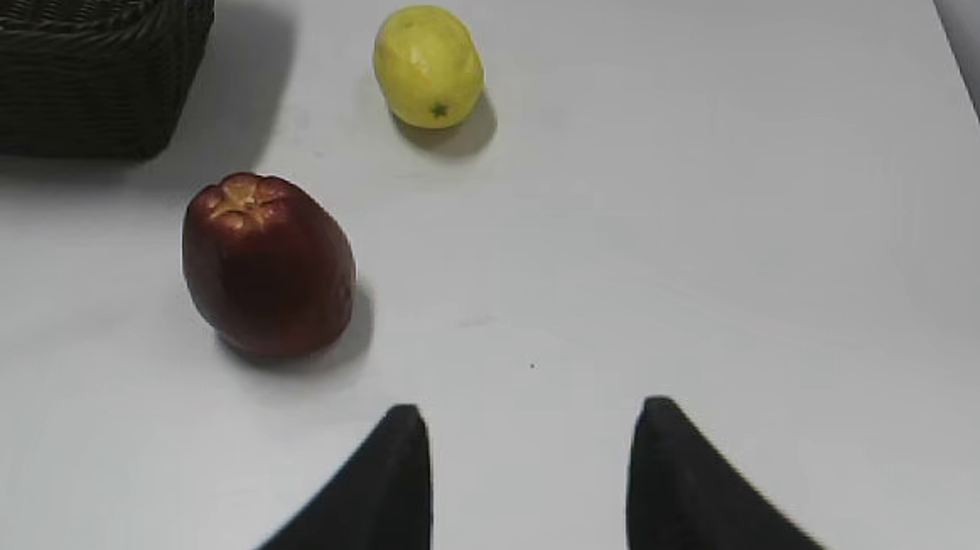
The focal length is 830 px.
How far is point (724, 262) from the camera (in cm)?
45.7
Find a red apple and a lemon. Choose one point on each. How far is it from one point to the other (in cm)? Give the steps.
Red apple: at (267, 265), depth ≈ 36.7 cm
Lemon: at (429, 64), depth ≈ 48.1 cm
Gap across the image ≈ 13.3 cm
Depth gap = 48.1 - 36.7 = 11.4 cm
Straight-line distance = √(gap across the image² + depth gap²) = √(13.3² + 11.4²) = 17.5 cm
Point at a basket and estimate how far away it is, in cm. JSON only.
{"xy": [91, 43], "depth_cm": 41.3}
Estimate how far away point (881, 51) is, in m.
0.588
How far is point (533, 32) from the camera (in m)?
0.593
